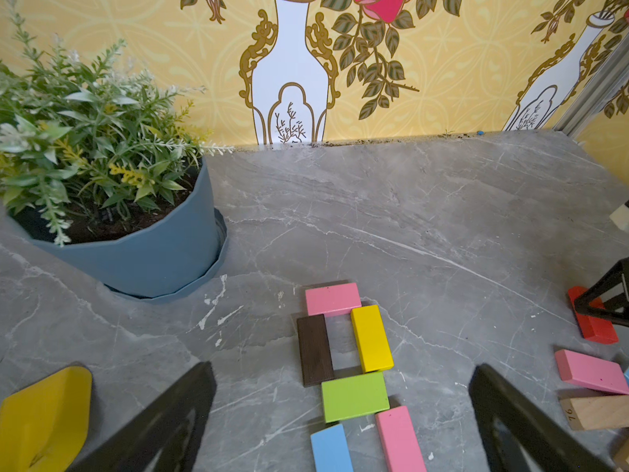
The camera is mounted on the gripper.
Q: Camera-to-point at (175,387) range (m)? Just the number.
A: 0.084
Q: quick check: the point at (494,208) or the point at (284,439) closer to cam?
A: point at (284,439)
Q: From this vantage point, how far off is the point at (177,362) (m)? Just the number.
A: 0.269
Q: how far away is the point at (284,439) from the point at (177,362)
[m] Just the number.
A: 0.122
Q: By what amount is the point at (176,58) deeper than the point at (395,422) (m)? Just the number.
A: 0.136
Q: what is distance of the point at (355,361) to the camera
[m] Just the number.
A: 0.272
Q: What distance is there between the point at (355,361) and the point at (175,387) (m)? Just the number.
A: 0.221
